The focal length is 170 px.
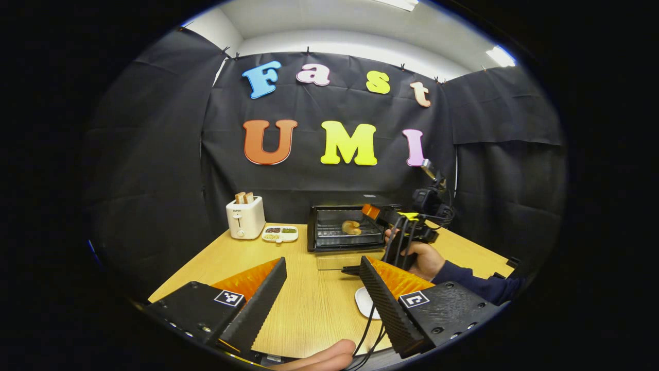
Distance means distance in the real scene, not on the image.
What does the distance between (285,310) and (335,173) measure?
0.75 metres

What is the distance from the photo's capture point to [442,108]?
0.84 m

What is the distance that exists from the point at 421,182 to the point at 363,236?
2.183 feet

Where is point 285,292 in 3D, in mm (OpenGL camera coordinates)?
(-97, -275, -305)

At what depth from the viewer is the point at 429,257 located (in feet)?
0.74

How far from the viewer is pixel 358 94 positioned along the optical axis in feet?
2.78

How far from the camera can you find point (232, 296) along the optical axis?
2.41 inches

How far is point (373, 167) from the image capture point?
896mm

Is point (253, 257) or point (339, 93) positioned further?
point (339, 93)

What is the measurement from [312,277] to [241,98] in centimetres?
103.7

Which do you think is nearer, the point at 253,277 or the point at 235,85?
the point at 253,277

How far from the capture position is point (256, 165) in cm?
80.2

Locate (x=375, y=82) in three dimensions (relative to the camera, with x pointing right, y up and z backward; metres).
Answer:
(0.323, 0.810, -0.843)

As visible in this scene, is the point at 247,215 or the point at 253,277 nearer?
the point at 253,277

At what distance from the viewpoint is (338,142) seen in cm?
87.0

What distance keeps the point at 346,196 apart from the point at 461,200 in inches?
32.38

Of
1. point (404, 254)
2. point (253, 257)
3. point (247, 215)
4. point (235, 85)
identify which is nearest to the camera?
point (404, 254)

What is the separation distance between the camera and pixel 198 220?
643mm

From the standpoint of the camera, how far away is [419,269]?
23.6 cm

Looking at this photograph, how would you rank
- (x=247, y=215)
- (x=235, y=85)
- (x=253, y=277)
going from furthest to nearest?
(x=235, y=85) → (x=247, y=215) → (x=253, y=277)

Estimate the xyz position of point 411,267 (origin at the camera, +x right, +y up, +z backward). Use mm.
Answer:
(163, -171, -254)

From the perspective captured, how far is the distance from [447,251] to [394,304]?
584 millimetres

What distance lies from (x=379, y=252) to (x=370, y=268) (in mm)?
450
